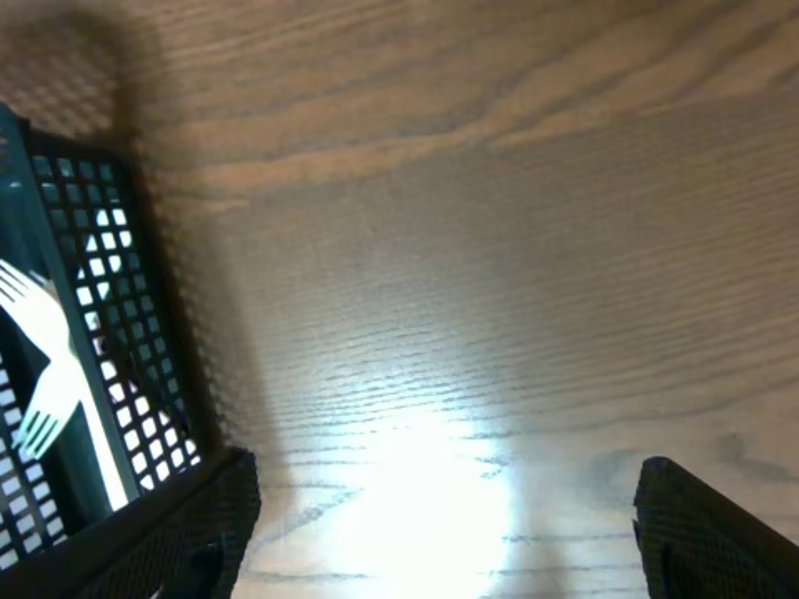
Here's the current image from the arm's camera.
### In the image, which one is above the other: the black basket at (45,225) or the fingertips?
The black basket at (45,225).

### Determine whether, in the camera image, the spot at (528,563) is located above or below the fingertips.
Below.

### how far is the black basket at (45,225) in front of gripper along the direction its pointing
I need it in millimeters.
150 mm.

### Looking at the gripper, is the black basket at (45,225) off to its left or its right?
Left.

